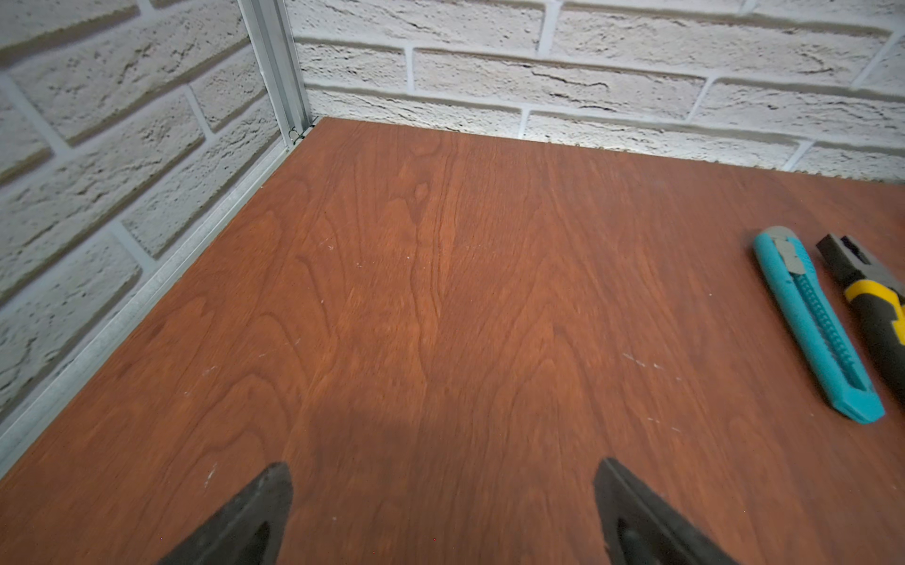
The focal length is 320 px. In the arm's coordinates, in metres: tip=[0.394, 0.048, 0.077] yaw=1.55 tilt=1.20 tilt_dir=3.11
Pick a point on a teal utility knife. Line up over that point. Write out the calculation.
Teal utility knife: at (787, 267)
Where the gripper would land: (442, 515)
Offset right in the picture ≈ 0.253 m
Offset up in the picture ≈ 0.142 m
Picture right, in the arm's axes = (cos(yaw), sin(yaw)) = (cos(1.55), sin(1.55)) = (0.021, 1.000)
Picture up, in the arm's axes = (-sin(yaw), cos(yaw)) = (-1.000, 0.021)
Move = offset right × picture right + offset up × picture up = 0.253 × (0.021, 1.000) + 0.142 × (-1.000, 0.021) = (-0.137, 0.256) m
Goal = tip + move = (0.394, 0.048) + (-0.137, 0.256) = (0.257, 0.304) m
Length of the move = √((-0.137)² + 0.256²) = 0.290 m
Lined up before moving (within 0.02 m)? 0.290 ≥ 0.02, so no
